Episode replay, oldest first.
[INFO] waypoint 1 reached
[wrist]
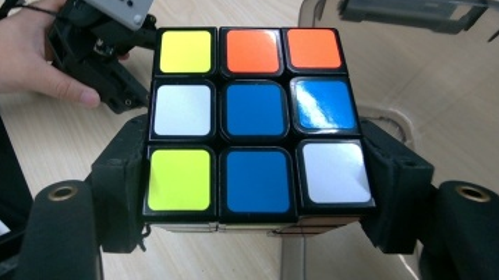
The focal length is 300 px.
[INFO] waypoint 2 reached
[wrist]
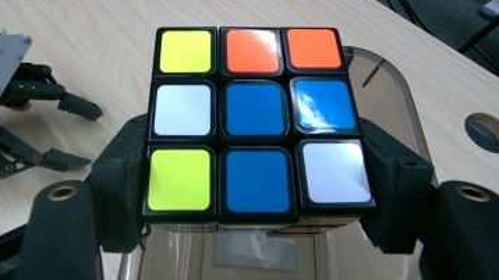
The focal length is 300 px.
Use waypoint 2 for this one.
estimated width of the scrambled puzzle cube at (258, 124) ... 56 millimeters
